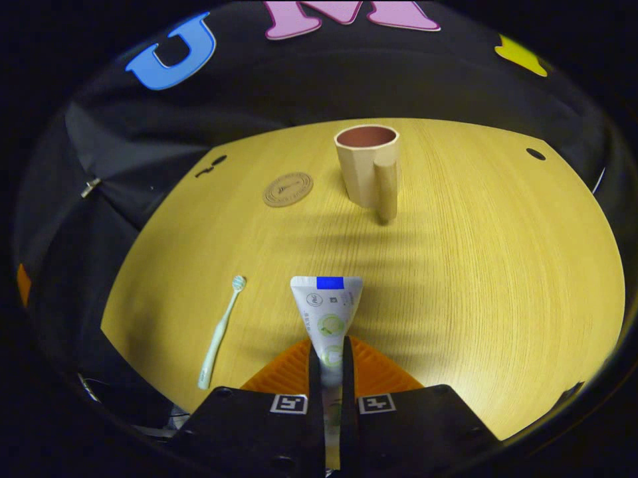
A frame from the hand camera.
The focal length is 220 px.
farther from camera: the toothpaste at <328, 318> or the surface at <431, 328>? I'd go with the surface at <431, 328>.
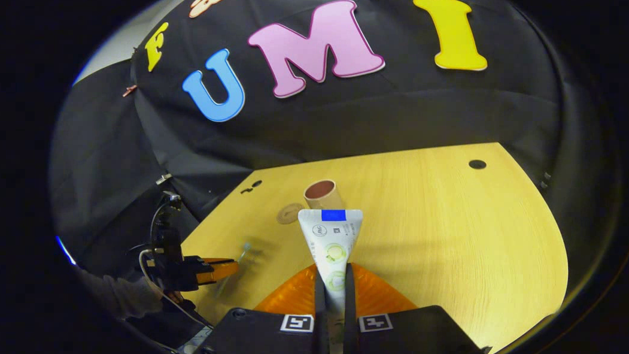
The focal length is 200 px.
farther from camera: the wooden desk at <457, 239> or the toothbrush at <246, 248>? I'd go with the toothbrush.
